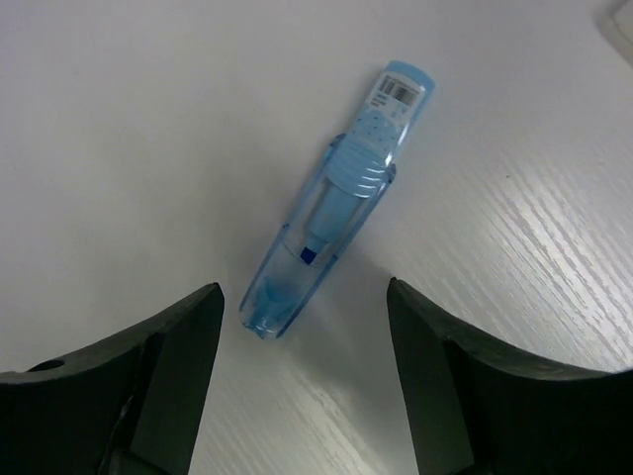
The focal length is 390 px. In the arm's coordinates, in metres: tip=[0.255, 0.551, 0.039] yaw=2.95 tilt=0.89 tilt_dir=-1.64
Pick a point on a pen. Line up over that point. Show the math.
Pen: at (354, 173)
Where the gripper would land: (305, 290)
Error right in the picture ≈ 0.020 m
Error up in the picture ≈ 0.042 m
Picture right, in the arm's axes = (cos(yaw), sin(yaw)) = (cos(2.95), sin(2.95)) = (-0.982, 0.190)
Picture up, in the arm's axes = (-sin(yaw), cos(yaw)) = (-0.190, -0.982)
Move = error right × picture right + error up × picture up = 0.020 × (-0.982, 0.190) + 0.042 × (-0.190, -0.982) = (-0.028, -0.037) m
New position = tip + move = (0.255, 0.551) + (-0.028, -0.037) = (0.227, 0.514) m
Length of the move = √((-0.028)² + (-0.037)²) = 0.046 m
Lined up to begin with (within 0.02 m)? 0.046 ≥ 0.02, so no
